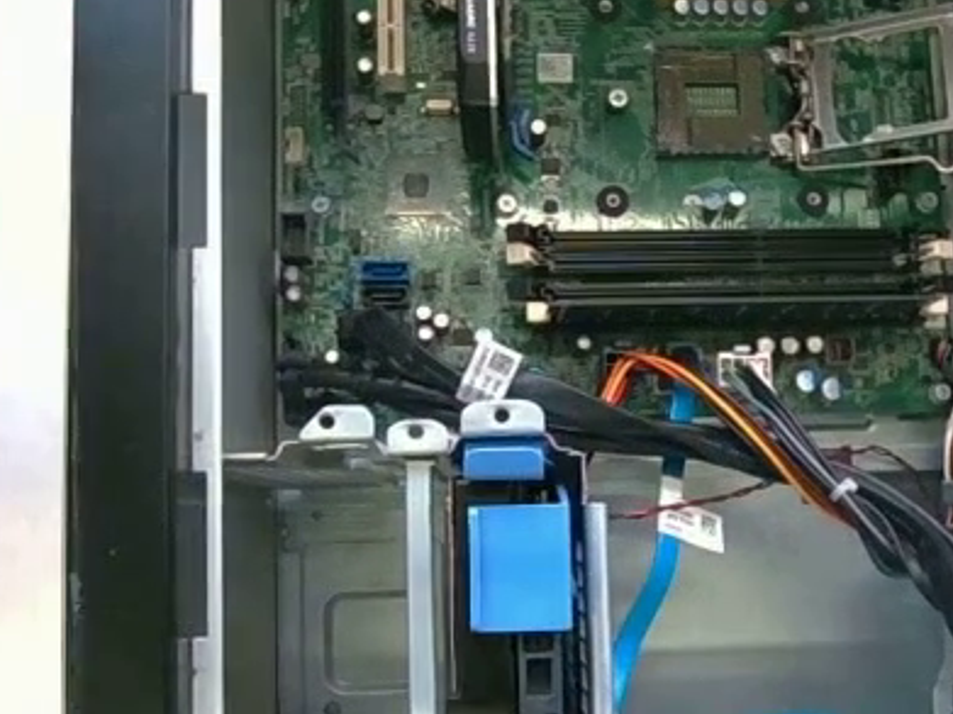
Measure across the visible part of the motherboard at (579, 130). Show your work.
True span: about 22.7 cm
Opposite edges: (283, 130), (920, 130)
Span in pixels = 920 - 283 = 637 px
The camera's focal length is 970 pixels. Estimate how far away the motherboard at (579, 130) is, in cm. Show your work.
Depth = focal length * true span / span in pixels = 970 * 22.7 / 637 = 34.6 cm
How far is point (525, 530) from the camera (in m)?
0.201
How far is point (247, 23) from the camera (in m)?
0.304
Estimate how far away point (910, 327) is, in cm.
35.8
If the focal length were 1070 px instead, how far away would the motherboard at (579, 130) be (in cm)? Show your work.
Depth = focal length * true span / span in pixels = 1070 * 22.7 / 637 = 38.1 cm
